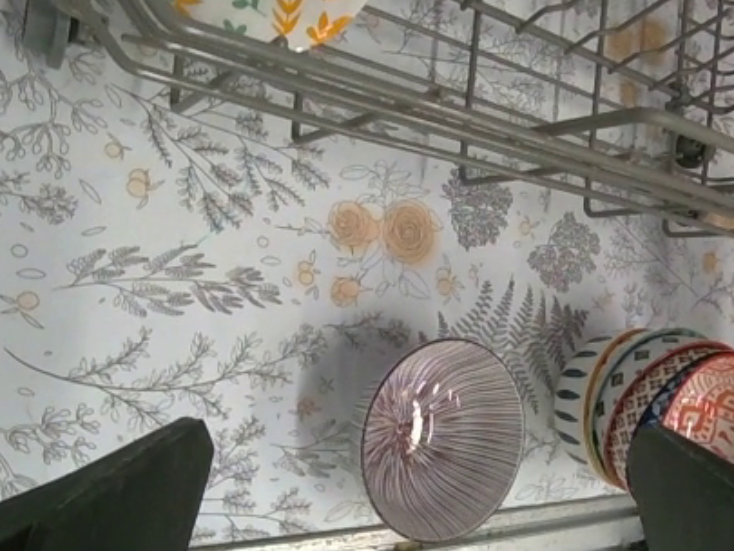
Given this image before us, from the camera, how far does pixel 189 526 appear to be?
0.467 feet

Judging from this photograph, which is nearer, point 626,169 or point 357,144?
point 626,169

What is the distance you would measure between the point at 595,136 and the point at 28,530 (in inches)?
19.40

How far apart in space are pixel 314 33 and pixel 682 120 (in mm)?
156

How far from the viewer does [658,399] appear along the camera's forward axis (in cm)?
39.7

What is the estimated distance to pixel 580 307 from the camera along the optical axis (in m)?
0.518

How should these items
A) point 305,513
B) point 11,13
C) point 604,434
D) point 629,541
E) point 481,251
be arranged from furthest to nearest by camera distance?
point 629,541 → point 481,251 → point 604,434 → point 305,513 → point 11,13

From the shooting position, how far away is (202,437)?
0.484 ft

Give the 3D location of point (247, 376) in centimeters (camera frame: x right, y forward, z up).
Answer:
(-6.4, 38.6, -5.5)

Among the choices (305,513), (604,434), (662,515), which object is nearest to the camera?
(662,515)

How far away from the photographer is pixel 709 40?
1.983ft

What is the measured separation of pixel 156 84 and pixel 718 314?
504mm

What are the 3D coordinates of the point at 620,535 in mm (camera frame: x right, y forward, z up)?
(205, 539, -210)

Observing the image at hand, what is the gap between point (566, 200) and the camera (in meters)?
0.511

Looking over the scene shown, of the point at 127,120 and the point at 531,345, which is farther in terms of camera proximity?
the point at 531,345

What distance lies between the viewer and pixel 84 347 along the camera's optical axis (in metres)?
0.345

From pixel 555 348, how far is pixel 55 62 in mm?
358

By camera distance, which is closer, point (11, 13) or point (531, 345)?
point (11, 13)

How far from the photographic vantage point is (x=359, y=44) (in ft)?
1.388

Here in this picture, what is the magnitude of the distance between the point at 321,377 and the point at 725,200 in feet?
0.788

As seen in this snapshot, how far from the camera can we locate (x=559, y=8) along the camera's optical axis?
1.641ft

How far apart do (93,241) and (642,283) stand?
410mm

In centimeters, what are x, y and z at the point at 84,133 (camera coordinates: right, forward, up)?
(-13.2, 34.8, 6.6)
